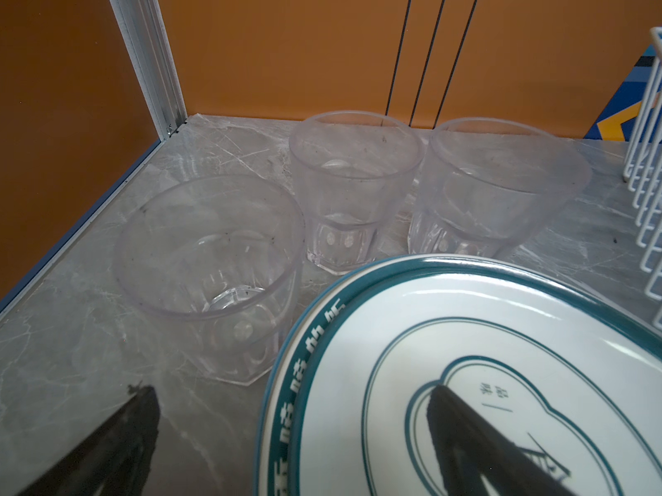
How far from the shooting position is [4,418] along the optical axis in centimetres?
13.7

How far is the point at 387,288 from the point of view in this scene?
0.163 meters

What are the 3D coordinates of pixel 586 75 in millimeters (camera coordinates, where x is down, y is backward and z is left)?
(-204, -392, -317)

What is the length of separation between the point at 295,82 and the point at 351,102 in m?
0.087

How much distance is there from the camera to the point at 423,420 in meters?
0.133

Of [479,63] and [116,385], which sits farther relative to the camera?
[479,63]

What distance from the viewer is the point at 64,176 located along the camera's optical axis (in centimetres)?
25.6

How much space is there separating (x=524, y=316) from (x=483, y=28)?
1.154 feet

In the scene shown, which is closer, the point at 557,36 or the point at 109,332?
the point at 109,332

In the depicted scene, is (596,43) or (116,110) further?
(596,43)

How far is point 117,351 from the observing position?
167 millimetres

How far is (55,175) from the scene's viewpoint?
9.69 inches

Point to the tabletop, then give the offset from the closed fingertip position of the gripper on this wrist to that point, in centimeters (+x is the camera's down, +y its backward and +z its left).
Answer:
(36, 365), offset (2.1, -6.2, 17.5)

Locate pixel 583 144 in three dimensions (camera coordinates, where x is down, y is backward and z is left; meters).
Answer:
(-0.123, -0.392, -0.312)

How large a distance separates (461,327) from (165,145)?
14.68 inches

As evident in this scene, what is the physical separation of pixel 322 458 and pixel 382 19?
0.423 m

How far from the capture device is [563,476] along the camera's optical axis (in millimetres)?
125

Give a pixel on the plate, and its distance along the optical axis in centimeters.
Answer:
(466, 335), 16.0 centimeters

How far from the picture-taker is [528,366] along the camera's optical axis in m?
0.153
